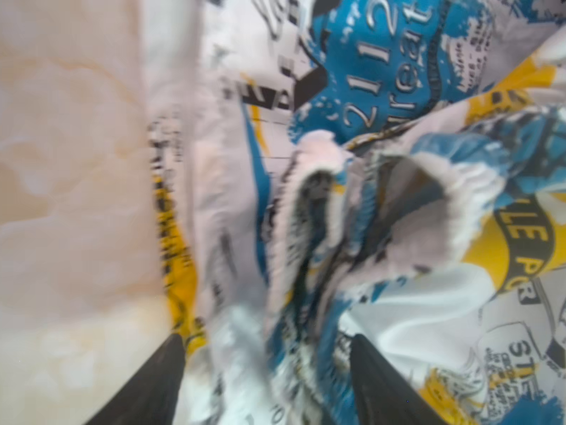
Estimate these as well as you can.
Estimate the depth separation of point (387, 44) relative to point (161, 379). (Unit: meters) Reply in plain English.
Relative to point (161, 379), point (387, 44) is further back by 0.060 m.
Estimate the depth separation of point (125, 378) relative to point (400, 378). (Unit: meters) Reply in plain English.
Relative to point (400, 378), point (125, 378) is further back by 0.037 m.
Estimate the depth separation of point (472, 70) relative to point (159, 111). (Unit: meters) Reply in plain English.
Relative to point (159, 111), point (472, 70) is further back by 0.043 m.
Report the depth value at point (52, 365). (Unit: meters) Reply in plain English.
Point (52, 365) appears at a camera distance of 0.098 m.
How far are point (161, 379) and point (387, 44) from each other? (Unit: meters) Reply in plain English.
A string stretched from point (161, 379) to point (387, 44) would measure 0.175 m.
